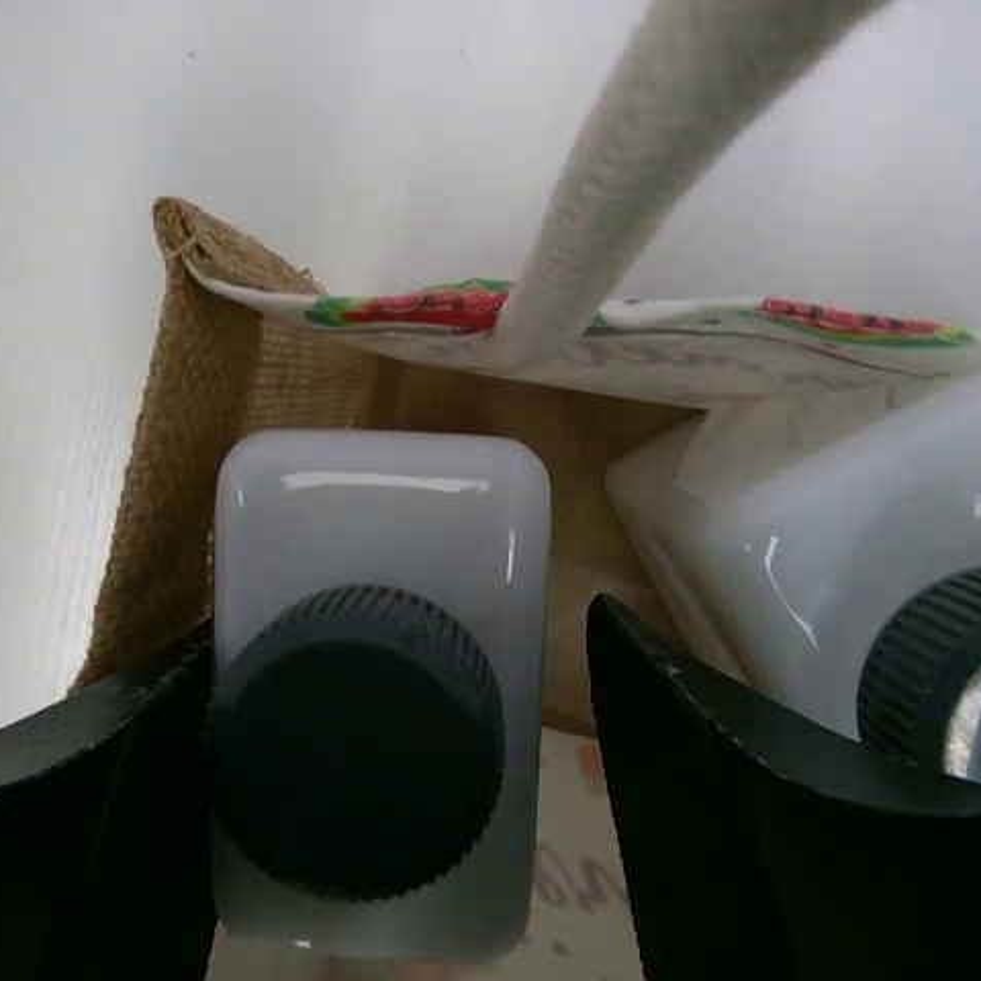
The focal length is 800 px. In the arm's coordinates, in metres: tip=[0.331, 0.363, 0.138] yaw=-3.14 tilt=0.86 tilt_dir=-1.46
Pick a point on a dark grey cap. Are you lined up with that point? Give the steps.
Dark grey cap: pixel (372, 757)
Going straight down, the gripper lands at: (423, 606)
Gap right in the image ≈ 0.003 m
Gap up in the image ≈ -0.008 m
Image right, in the arm's axes = (cos(yaw), sin(yaw)) = (cos(-3.14), sin(-3.14)) = (-1.000, -0.002)
Image up, in the arm's axes = (-sin(yaw), cos(yaw)) = (0.002, -1.000)
Move = gap right * image right + gap up * image up = 0.003 * (-1.000, -0.002) + (-0.008) * (0.002, -1.000) = (-0.003, 0.008) m
New position = tip + move = (0.331, 0.363) + (-0.003, 0.008) = (0.328, 0.371) m
Distance to move = sqrt((-0.003)^2 + 0.008^2) = 0.009 m
Lined up (within 0.02 m)? 0.009 < 0.02, so yes
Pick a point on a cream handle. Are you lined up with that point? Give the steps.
Cream handle: pixel (648, 164)
Going straight down, the gripper lands at: (423, 606)
Gap right in the image ≈ 0.028 m
Gap up in the image ≈ 0.045 m
Image right, in the arm's axes = (cos(yaw), sin(yaw)) = (cos(-3.14), sin(-3.14)) = (-1.000, -0.002)
Image up, in the arm's axes = (-sin(yaw), cos(yaw)) = (0.002, -1.000)
Move = gap right * image right + gap up * image up = 0.028 * (-1.000, -0.002) + 0.045 * (0.002, -1.000) = (-0.028, -0.045) m
New position = tip + move = (0.331, 0.363) + (-0.028, -0.045) = (0.303, 0.318) m
Distance to move = sqrt((-0.028)^2 + (-0.045)^2) = 0.053 m
Lined up (within 0.02 m)? 0.053 >= 0.02, so no
